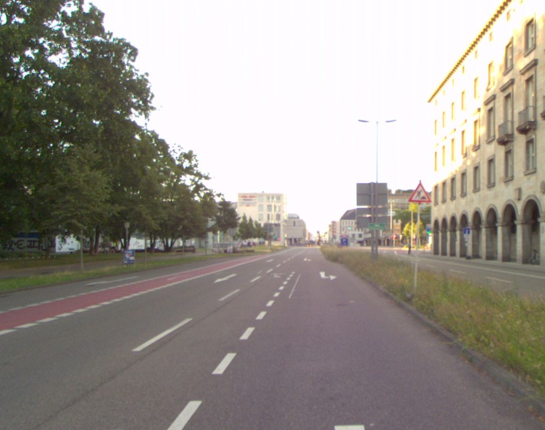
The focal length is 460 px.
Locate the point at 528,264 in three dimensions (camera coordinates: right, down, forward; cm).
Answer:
(1835, 355, 3149)

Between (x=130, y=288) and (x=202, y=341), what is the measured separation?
11.3m

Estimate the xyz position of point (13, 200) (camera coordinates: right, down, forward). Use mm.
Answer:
(-13354, -615, 25607)

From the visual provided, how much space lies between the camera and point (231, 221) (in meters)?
62.3

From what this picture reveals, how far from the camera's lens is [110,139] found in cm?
3059

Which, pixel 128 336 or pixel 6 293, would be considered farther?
pixel 6 293

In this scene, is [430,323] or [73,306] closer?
[430,323]

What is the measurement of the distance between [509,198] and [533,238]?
581 centimetres

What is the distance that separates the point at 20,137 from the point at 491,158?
33740 mm

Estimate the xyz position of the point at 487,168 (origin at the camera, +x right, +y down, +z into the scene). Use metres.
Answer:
(18.75, -3.95, 39.09)

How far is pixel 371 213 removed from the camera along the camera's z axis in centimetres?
2877

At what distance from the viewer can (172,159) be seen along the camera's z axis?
60.7 m

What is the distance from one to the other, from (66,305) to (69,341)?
18.6 ft

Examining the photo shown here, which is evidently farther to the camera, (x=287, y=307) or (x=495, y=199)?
(x=495, y=199)

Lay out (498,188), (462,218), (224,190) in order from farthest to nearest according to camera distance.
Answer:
(224,190), (462,218), (498,188)

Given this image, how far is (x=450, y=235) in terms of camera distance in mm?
49867

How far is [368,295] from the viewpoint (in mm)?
13517

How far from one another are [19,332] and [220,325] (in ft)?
13.0

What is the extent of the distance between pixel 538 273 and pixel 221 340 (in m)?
23.2

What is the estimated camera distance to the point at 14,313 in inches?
494

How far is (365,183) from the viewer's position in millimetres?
28885

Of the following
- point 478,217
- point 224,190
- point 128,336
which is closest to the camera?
point 128,336

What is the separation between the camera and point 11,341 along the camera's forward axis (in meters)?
8.74
